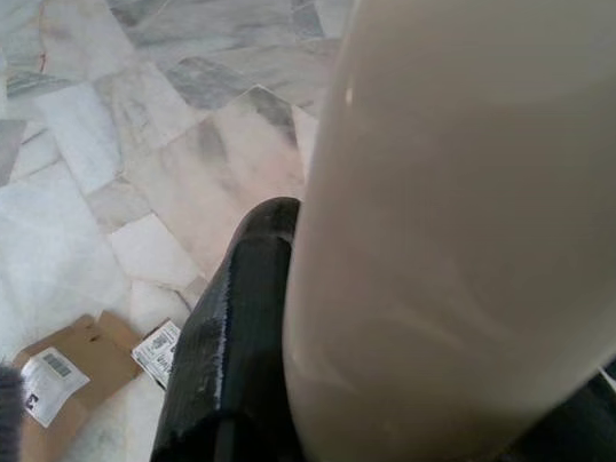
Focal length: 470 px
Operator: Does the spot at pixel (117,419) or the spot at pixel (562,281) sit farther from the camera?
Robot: The spot at pixel (117,419)
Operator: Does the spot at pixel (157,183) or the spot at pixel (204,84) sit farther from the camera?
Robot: The spot at pixel (204,84)
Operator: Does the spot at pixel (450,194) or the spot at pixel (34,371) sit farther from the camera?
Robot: The spot at pixel (34,371)
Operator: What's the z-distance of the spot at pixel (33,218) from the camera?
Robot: 910mm
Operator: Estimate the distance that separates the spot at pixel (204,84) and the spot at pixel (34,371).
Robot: 753mm
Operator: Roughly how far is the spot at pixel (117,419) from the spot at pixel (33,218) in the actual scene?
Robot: 448mm
